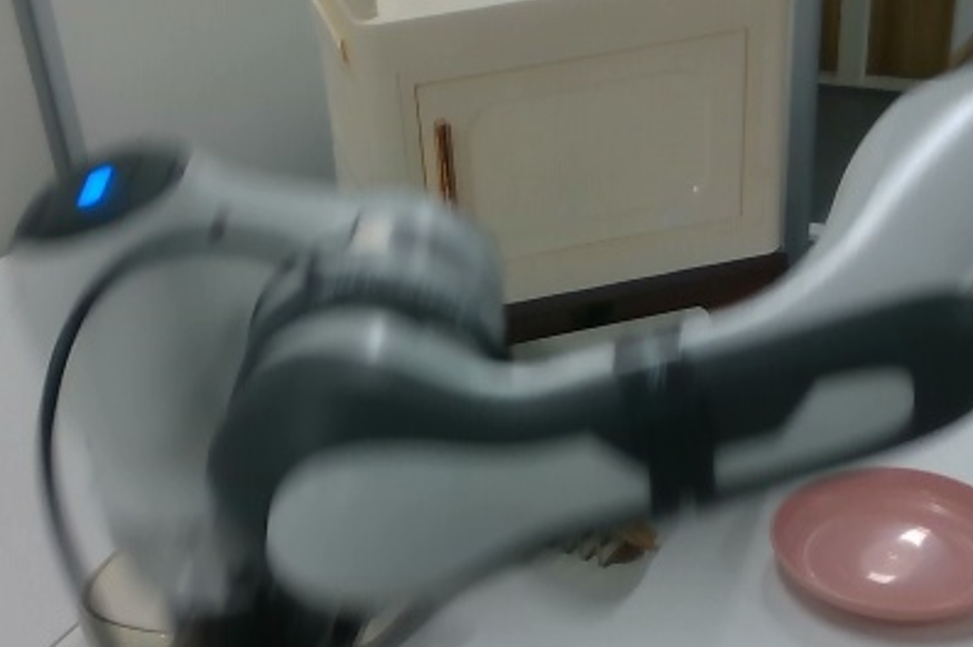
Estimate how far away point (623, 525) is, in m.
0.49
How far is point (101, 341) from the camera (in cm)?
52.5
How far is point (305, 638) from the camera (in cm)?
64.3
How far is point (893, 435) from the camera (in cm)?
48.1
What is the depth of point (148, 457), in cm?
56.0
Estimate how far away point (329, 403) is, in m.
0.45
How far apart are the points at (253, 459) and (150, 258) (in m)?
0.09
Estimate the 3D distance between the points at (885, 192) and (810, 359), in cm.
6.7
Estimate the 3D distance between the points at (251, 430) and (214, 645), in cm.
19.3
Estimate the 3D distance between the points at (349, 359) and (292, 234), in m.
0.08
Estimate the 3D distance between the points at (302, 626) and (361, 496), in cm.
19.8
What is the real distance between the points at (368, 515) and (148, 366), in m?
0.12
